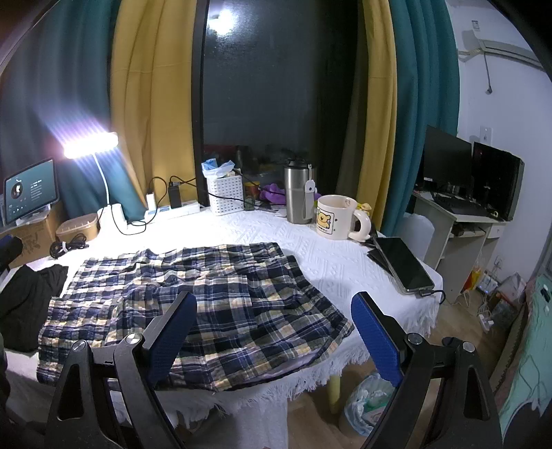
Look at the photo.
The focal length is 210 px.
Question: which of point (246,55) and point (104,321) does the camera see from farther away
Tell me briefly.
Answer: Probably point (246,55).

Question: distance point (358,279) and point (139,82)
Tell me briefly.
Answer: roughly 75.3 centimetres

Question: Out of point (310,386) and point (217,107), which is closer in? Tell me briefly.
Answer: Should be point (310,386).

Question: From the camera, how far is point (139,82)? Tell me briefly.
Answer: It's roughly 39.9 centimetres from the lens.

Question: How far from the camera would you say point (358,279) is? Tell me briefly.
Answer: It's 35.8 centimetres away.

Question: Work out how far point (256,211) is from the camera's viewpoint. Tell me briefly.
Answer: 64.4 centimetres.

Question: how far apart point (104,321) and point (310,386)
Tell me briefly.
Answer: I'd say 31.4 centimetres.

